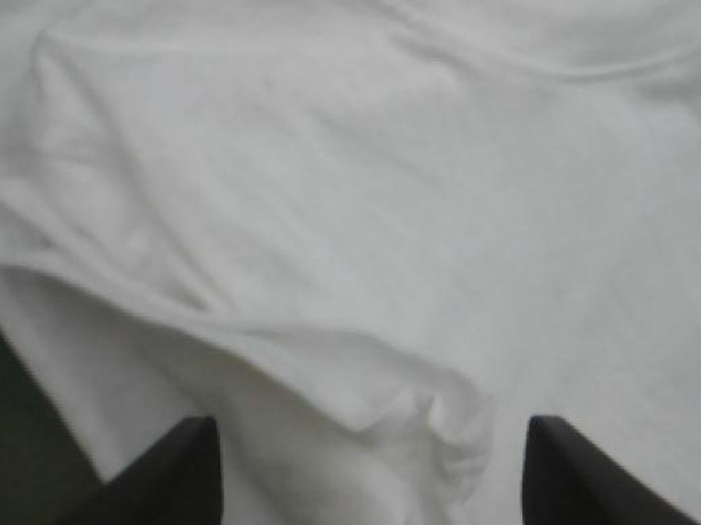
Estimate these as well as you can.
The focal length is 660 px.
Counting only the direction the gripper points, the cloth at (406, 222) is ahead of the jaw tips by 10 centimeters.
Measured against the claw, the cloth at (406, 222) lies right.
